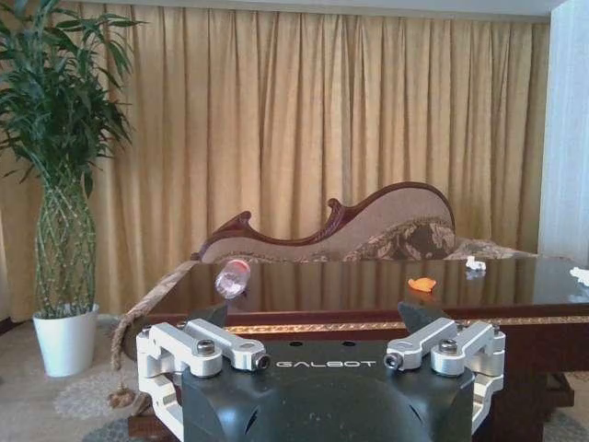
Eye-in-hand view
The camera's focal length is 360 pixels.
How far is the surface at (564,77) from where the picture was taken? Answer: ~236.9cm
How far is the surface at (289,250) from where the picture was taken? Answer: ~223.1cm
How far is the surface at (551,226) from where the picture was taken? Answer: ~249.3cm
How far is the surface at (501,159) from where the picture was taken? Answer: ~299.5cm
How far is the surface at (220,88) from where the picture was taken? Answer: ~269.4cm
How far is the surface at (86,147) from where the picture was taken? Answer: ~199.9cm
